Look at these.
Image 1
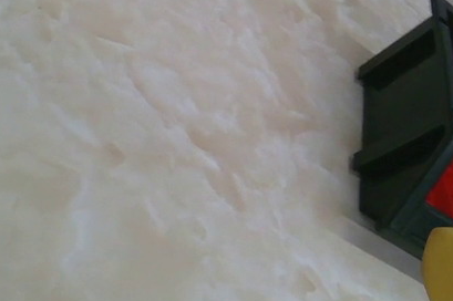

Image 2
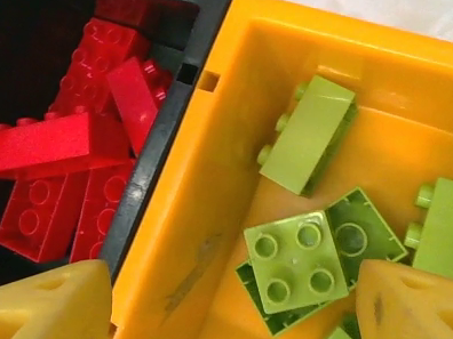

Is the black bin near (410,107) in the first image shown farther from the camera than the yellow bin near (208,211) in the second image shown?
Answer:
yep
